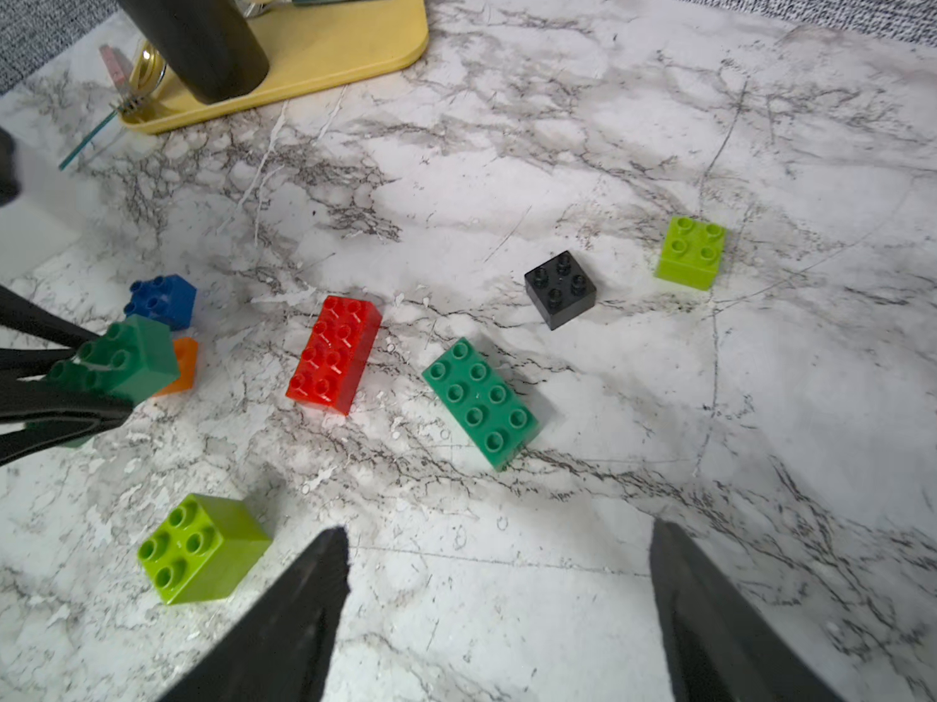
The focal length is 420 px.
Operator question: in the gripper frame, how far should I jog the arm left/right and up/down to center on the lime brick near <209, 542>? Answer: Aligning the claw with the lime brick near <209, 542> in the gripper's frame takes 0.132 m to the left and 0.087 m down.
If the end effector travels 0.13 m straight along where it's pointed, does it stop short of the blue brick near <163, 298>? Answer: yep
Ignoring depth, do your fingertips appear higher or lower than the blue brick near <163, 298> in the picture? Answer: The fingertips are lower in the picture.
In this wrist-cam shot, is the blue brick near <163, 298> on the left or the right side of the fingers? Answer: The blue brick near <163, 298>? left.
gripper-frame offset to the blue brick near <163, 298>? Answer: It's 0.231 m to the left, 0.034 m down and 0.201 m forward in the gripper's frame.
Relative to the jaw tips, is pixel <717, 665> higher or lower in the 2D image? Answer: In the 2D image, pixel <717, 665> appears lower than the jaw tips.
